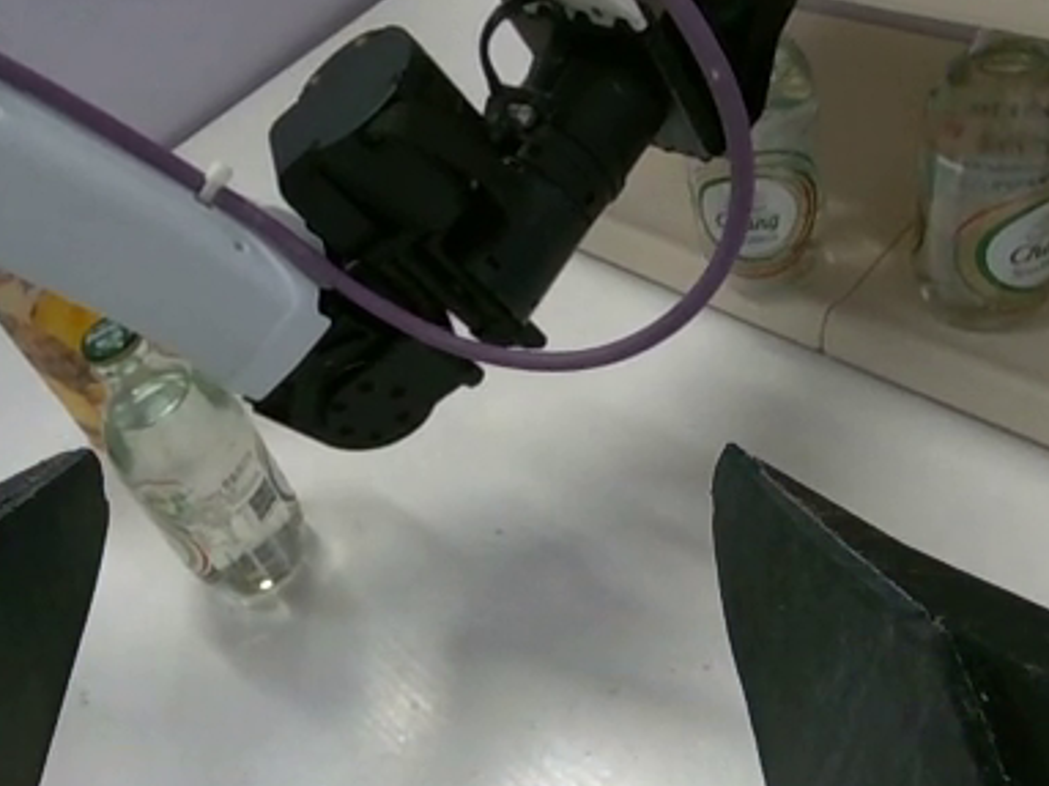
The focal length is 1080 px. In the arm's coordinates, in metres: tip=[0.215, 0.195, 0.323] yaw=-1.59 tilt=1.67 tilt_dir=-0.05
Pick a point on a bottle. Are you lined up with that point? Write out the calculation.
Bottle: pixel (1006, 119)
Spot straight below the gripper: below the image
Error right in the image ≈ 0.188 m
Error up in the image ≈ 0.283 m
Image right, in the arm's axes = (cos(yaw), sin(yaw)) = (cos(-1.59), sin(-1.59)) = (-0.019, -1.000)
Image up, in the arm's axes = (-sin(yaw), cos(yaw)) = (1.000, -0.019)
Move = error right × image right + error up × image up = 0.188 × (-0.019, -1.000) + 0.283 × (1.000, -0.019) = (0.279, -0.193) m
New position = tip + move = (0.215, 0.195) + (0.279, -0.193) = (0.494, 0.002) m
Length of the move = √(0.279² + (-0.193)²) = 0.339 m
Lined up (within 0.02 m)? 0.339 ≥ 0.02, so no
